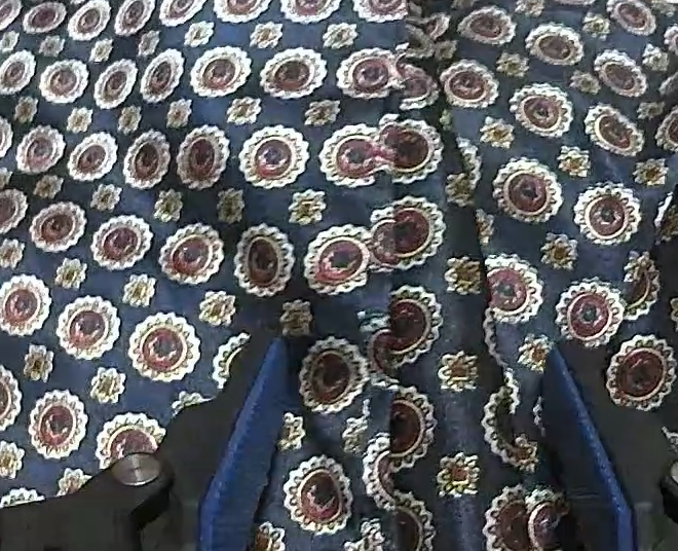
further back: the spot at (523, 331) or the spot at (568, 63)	spot at (568, 63)
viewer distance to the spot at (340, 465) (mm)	107
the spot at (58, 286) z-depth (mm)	144
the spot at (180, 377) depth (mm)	130
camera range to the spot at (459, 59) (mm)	152
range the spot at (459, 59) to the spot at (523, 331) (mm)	74
